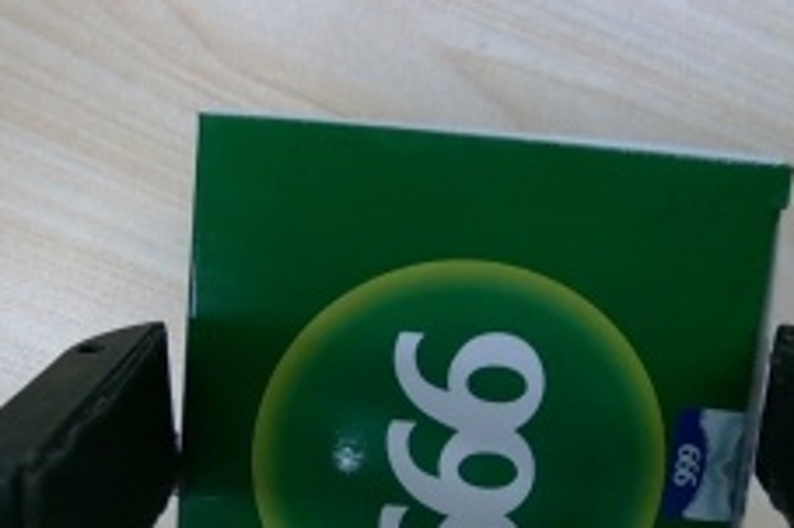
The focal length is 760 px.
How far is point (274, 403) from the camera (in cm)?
8.5
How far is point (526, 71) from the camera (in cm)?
16.8
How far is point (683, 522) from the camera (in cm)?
8.5
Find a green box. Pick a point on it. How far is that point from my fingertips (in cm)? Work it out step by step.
Where the fingertips would meet: at (457, 372), depth ≈ 11.2 cm
Green box: at (477, 298), depth ≈ 8.3 cm
Ahead = object depth − fingertip depth = 8.3 − 11.2 = -2.9 cm
Right of the fingertips ≈ 0.0 cm
Down from the fingertips ≈ -1.0 cm
Total distance = √(ahead² + right² + down²) = √((-2.9)² + 0.0² + (-1.0)²) = 3.1 cm
